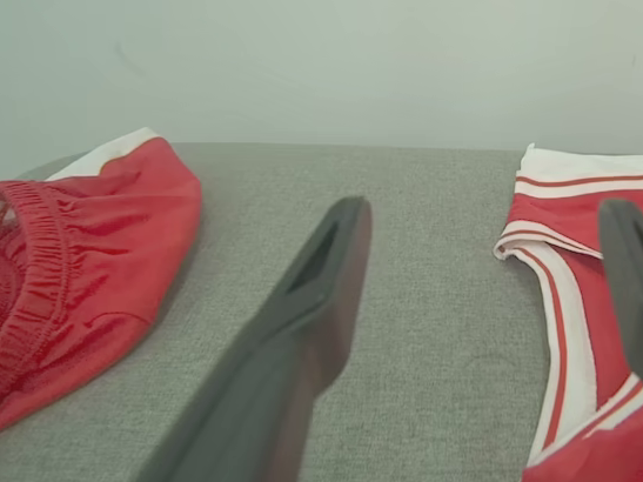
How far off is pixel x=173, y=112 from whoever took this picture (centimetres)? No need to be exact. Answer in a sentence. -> The distance between the lens and pixel x=173, y=112 is 68 centimetres.
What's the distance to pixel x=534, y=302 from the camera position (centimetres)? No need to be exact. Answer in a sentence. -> The camera sees pixel x=534, y=302 at a depth of 28 centimetres.
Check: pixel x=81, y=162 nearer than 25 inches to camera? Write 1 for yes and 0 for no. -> 1
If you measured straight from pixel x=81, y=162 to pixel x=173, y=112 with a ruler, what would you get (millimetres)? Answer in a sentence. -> A string stretched from pixel x=81, y=162 to pixel x=173, y=112 would measure 307 millimetres.
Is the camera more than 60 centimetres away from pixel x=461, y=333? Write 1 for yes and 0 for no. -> 0
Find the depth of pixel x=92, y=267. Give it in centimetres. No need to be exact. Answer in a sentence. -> Pixel x=92, y=267 sits 31 centimetres from the camera.
